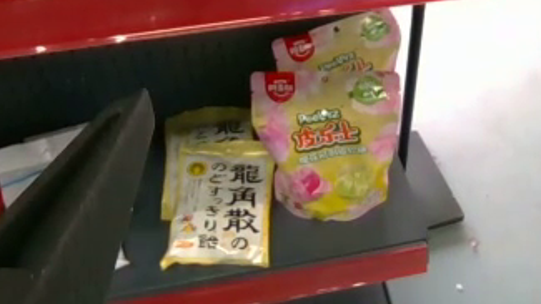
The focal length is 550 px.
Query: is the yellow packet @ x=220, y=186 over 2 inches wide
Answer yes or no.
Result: Yes.
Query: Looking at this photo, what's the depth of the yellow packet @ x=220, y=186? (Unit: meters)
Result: ~0.743 meters.
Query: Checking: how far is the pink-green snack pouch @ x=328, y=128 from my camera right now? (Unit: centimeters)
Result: ~65.4 centimeters.
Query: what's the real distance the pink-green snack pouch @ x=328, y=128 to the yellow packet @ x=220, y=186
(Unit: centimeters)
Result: ~18.8 centimeters.
